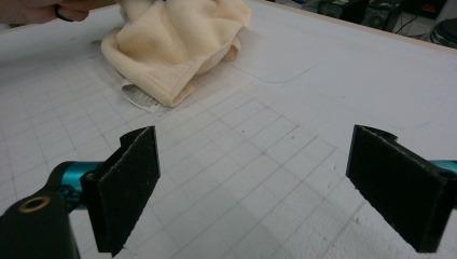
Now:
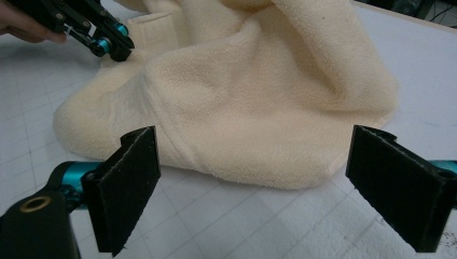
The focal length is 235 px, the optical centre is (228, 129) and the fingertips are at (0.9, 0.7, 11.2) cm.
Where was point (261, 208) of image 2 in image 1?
[244, 217]
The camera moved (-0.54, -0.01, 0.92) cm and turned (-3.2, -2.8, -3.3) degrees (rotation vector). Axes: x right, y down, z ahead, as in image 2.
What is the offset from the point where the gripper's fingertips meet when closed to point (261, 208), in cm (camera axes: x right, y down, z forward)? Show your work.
Match in image 1: (244, 217)
Lens distortion: small
Without the rotation = (244, 217) rotated by (3.2, 2.8, 3.3) degrees = (251, 204)
Disparity in x = 251 - 261 = -10 px
Pixels from centre = 251 - 228 = 23 px
Depth = (focal length * move right - pixels from centre * move ahead) / disparity = (235 * (-0.54) - 23 * 0.92) / (-10) = (-126.9 - 21.16) / (-10) = -148.06 / (-10) = 14.8 cm
Right of the camera = (x - centre x) * depth / focal length = (261 - 228) * 14.8 / 235 = 2.1 cm
Down from the camera = (y - centre y) * depth / focal length = (208 - 129) * 14.8 / 235 = 5.0 cm
From the fingertips = (right, down, depth) - fingertips = (2.1, 5.0, 14.8) - (0.9, 0.7, 11.2) = (1.2, 4.3, 3.6) cm
Would the fingertips close on that exact spot? no
